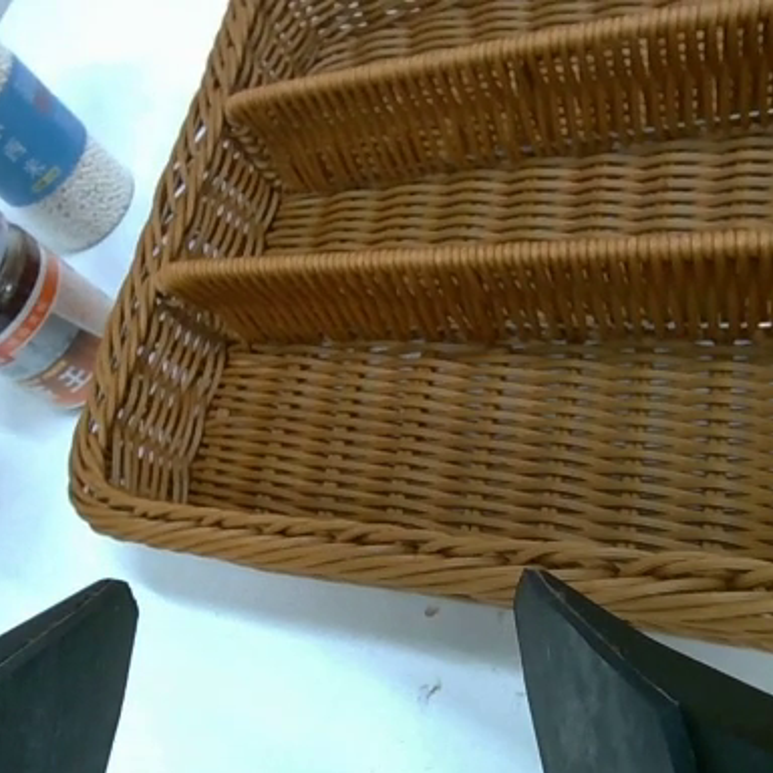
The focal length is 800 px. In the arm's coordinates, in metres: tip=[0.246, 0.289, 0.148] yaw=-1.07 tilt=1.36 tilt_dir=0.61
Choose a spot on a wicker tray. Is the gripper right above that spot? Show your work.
Wicker tray: pixel (598, 292)
Going straight down, the gripper lands at: (518, 707)
Offset right in the picture ≈ 0.052 m
Offset up in the picture ≈ 0.113 m
Picture right, in the arm's axes = (cos(yaw), sin(yaw)) = (cos(-1.07), sin(-1.07)) = (0.480, -0.877)
Picture up, in the arm's axes = (-sin(yaw), cos(yaw)) = (0.877, 0.480)
Move = offset right × picture right + offset up × picture up = 0.052 × (0.480, -0.877) + 0.113 × (0.877, 0.480) = (0.124, 0.009) m
Goal = tip + move = (0.246, 0.289) + (0.124, 0.009) = (0.370, 0.298) m
Distance to move = √(0.124² + 0.009²) = 0.124 m
Lined up (within 0.02 m)? 0.124 ≥ 0.02, so no
